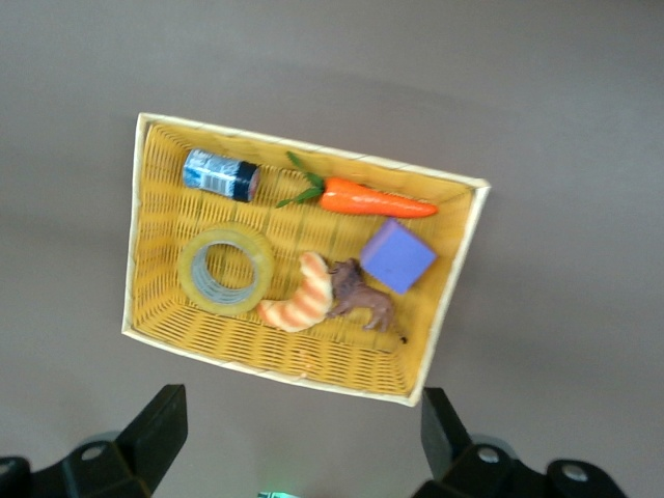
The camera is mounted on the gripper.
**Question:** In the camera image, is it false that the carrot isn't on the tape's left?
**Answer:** no

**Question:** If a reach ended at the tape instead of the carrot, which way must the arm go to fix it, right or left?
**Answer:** right

